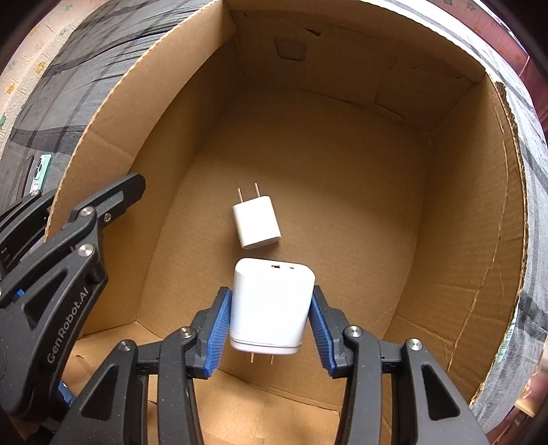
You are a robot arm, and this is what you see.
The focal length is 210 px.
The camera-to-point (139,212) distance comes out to 13.3 centimetres.
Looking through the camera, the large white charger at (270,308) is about 9.7 centimetres away.
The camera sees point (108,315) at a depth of 12.5 centimetres.
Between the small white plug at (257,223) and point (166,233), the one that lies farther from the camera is point (166,233).
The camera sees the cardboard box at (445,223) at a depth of 11.1 centimetres.
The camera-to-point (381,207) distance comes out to 15.3 centimetres.
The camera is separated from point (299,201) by 16.0 centimetres.
